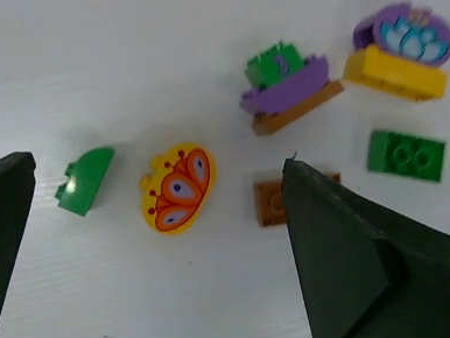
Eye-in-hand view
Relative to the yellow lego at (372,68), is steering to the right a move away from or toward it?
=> toward
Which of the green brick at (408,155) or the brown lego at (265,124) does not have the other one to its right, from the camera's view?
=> the green brick
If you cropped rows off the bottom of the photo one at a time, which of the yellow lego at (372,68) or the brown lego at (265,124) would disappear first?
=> the brown lego
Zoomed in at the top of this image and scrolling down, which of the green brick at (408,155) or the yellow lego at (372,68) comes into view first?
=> the yellow lego
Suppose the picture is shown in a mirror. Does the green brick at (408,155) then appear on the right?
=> no
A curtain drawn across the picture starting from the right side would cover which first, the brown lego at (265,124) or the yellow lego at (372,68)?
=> the yellow lego
